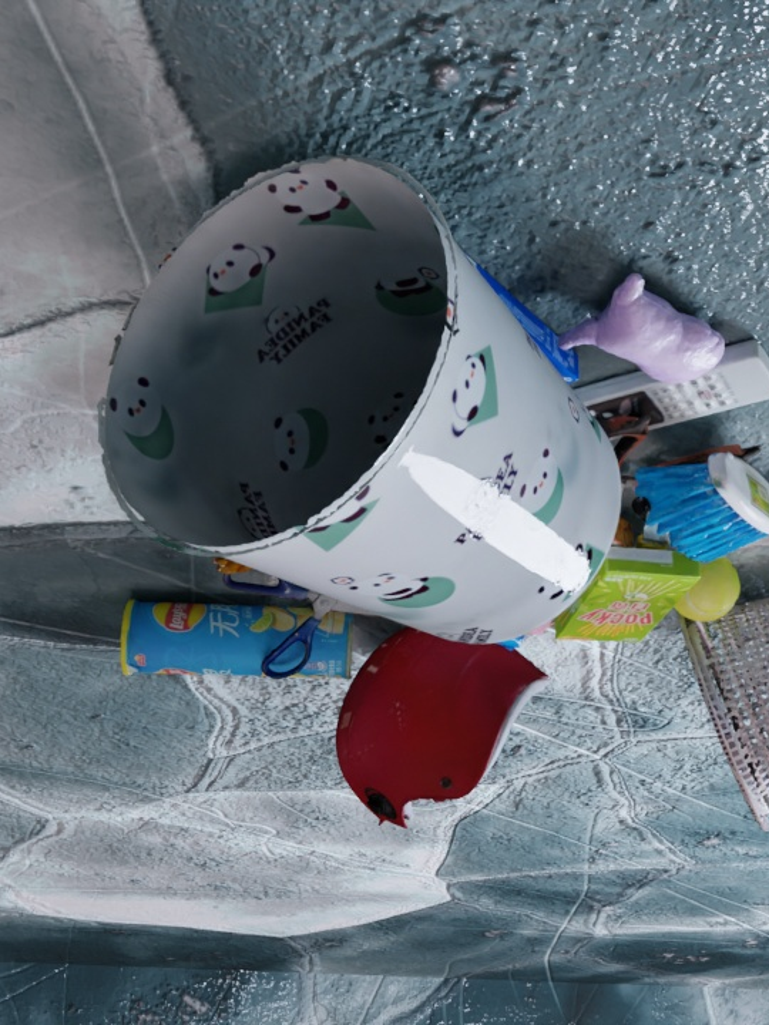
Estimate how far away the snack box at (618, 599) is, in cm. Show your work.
Opposite edges: (556, 635), (700, 566)
Real size parallel to the image plane ≈ 14.1 cm
Size in pixels = √((700 − 556)² + (635 − 566)²) = 160 px
Focal length ≈ 1310 px
Depth = focal length × real size ÷ size in pixels = 1310 × 14.1 ÷ 160 = 115.4 cm
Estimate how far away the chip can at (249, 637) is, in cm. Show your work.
Opposite edges: (119, 637), (349, 639)
Real size parallel to the image plane ≈ 21.8 cm
Size in pixels = √((349 − 119)² + (639 − 637)²) = 230 px
Depth = focal length × real size ÷ size in pixels = 1310 × 21.8 ÷ 230 = 124.2 cm
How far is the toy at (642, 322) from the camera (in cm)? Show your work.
Opposite edges: (615, 289), (719, 364)
Real size parallel to the image plane ≈ 8.6 cm
Size in pixels = √((719 − 615)² + (364 − 289)²) = 128 px
Depth = focal length × real size ÷ size in pixels = 1310 × 8.6 ÷ 128 = 88.0 cm
